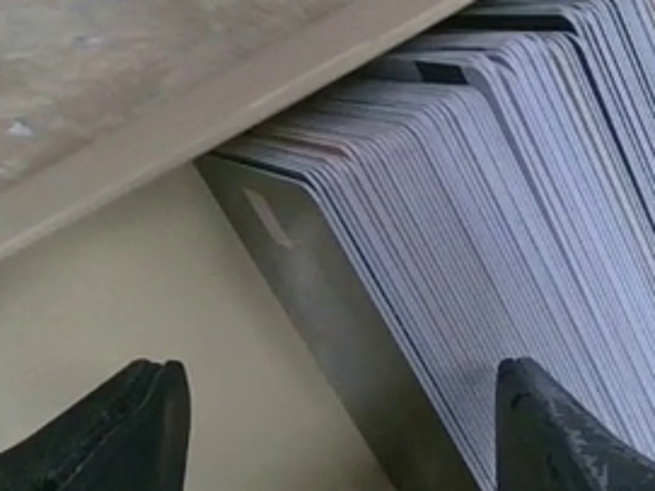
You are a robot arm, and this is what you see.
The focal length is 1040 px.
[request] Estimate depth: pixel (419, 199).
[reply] approx. 14.4 centimeters
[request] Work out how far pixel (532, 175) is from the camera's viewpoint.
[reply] approx. 14.9 centimeters
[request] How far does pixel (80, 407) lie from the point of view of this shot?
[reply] approx. 12.0 centimeters
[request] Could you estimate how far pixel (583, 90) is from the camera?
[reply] approx. 14.9 centimeters
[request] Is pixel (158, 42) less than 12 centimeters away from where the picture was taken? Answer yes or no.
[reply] no
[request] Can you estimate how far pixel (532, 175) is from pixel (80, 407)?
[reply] approx. 7.1 centimeters
